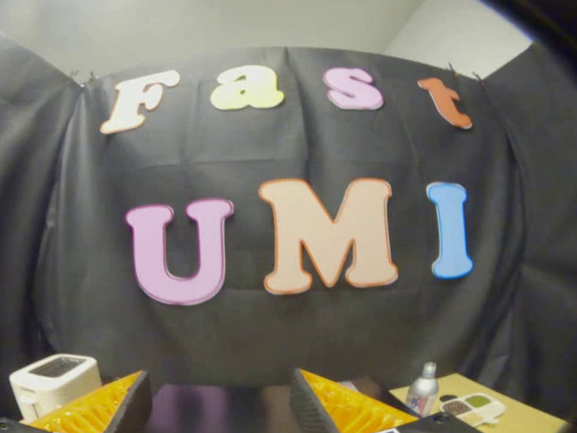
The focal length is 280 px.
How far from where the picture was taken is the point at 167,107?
84.1 centimetres

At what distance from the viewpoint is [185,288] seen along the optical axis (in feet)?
2.153

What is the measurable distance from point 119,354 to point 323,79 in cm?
118.9

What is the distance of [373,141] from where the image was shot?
805 millimetres

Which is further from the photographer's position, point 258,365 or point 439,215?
point 439,215

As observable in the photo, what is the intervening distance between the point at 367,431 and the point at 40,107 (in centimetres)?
122.7

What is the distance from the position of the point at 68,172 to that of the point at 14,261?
1.343 ft

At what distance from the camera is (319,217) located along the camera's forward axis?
0.722m

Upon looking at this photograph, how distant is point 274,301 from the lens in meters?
0.661

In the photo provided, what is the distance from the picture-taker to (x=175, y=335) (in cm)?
62.2

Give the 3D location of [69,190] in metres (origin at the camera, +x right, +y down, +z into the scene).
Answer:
(-0.712, -0.137, 0.737)

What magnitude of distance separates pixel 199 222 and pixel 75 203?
453 millimetres

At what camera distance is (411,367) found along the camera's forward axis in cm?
63.8

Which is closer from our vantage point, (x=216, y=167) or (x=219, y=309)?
(x=219, y=309)

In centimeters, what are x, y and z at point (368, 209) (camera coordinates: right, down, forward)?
(21.5, -2.8, 73.7)

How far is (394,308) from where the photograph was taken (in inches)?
26.66

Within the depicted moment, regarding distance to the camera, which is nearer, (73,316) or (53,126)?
(73,316)

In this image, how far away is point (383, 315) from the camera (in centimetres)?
67.0

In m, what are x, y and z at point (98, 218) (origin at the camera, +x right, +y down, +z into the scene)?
(-0.560, -0.013, 0.711)

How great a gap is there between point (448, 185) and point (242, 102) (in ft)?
2.307

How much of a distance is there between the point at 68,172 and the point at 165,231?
0.484 metres
